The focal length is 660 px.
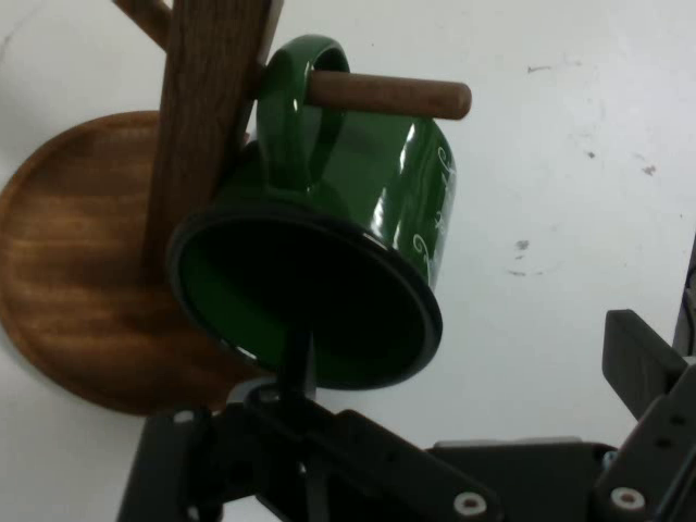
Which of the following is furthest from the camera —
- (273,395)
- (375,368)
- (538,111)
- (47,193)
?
(538,111)

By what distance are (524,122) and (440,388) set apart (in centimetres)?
19.7

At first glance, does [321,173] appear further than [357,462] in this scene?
Yes

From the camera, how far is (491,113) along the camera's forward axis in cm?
42.1

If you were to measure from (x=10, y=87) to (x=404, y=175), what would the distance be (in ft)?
0.69

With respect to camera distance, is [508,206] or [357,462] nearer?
[357,462]

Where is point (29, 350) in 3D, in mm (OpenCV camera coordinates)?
(-123, 35, 256)

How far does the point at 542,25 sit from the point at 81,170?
34.3 cm

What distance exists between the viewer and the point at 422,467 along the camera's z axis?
0.346ft

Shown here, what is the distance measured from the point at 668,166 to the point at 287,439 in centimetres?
42.3

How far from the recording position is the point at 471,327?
0.35 meters

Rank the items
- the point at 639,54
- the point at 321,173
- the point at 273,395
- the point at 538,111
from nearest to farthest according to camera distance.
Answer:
the point at 273,395
the point at 321,173
the point at 538,111
the point at 639,54

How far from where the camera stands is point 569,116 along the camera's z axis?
447 mm

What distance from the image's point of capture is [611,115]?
46.4 cm

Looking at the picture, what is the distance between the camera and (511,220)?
1.280 feet

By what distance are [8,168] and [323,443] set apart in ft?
0.78

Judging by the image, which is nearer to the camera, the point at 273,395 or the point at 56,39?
the point at 273,395

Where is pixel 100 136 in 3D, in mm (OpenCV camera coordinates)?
(-113, -57, 303)

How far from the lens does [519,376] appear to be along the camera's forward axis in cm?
34.6

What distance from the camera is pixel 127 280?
282mm

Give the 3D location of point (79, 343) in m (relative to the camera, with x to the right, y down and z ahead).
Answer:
(-0.107, 0.033, 0.265)

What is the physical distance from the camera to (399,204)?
199mm

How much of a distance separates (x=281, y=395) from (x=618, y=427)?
0.900ft
